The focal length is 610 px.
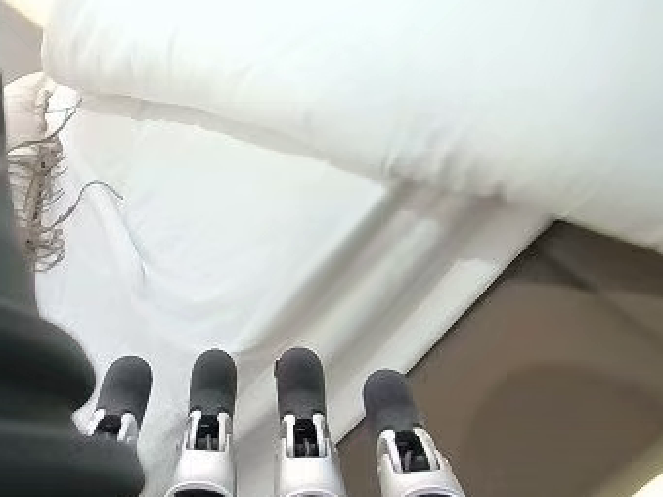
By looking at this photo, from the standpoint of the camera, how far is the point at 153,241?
2.463 feet

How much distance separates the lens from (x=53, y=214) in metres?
1.067

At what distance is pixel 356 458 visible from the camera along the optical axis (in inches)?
23.61

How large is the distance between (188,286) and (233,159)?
0.578 ft

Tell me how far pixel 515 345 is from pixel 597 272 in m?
0.084

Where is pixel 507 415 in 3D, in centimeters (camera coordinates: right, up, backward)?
(14.1, -13.9, -54.4)

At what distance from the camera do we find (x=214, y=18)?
26.98 inches

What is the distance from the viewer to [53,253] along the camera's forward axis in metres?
0.959

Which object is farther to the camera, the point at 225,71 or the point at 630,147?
the point at 225,71

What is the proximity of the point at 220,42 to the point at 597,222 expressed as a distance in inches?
16.50

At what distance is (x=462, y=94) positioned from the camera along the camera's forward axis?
47.4cm

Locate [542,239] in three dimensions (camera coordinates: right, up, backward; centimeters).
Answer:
(17.4, 0.7, -57.1)

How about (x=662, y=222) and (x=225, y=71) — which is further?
(x=225, y=71)

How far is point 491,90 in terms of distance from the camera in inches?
18.24

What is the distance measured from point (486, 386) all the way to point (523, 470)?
2.80 inches

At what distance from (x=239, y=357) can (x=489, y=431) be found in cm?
21.9

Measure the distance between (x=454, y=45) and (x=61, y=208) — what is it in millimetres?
809

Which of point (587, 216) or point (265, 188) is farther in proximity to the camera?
point (265, 188)

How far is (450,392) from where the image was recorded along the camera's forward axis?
22.61 inches

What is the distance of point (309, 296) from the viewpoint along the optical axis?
55.0 cm

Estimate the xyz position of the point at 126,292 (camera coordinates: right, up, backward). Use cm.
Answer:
(-25.5, -5.4, -72.6)
